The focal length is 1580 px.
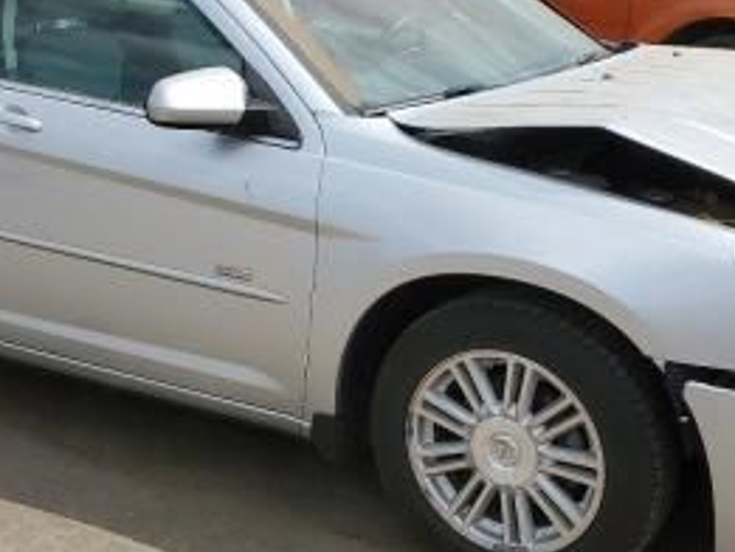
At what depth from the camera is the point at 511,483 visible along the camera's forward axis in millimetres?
3745

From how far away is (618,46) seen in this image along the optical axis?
5031mm

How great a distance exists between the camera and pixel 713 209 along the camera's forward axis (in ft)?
12.2

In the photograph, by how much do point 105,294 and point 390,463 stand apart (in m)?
0.93

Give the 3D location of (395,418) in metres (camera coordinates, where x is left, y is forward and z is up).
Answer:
(-0.07, 3.86, -0.35)

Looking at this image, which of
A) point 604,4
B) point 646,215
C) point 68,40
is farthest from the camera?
point 604,4

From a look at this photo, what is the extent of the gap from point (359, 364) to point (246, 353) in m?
0.31

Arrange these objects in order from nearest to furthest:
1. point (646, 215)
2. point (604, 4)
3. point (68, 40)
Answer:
point (646, 215)
point (68, 40)
point (604, 4)

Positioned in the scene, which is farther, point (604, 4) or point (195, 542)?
point (604, 4)

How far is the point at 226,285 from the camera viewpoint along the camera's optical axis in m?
4.02

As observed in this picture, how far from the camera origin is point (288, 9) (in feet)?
13.7

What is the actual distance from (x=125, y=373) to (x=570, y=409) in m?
1.30

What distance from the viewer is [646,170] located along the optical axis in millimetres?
3816

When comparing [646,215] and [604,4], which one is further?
[604,4]

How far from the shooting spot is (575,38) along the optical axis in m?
4.91

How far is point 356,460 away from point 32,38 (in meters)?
1.51

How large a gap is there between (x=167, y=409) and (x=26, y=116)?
3.56 ft

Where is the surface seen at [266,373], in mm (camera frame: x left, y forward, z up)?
(260, 4037, -248)

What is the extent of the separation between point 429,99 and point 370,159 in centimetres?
39

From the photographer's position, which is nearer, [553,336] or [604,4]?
[553,336]

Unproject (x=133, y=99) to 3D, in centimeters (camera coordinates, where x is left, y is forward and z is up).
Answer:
(63, 420, 47)

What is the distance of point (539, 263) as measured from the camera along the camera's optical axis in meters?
3.57

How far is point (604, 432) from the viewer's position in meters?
3.56
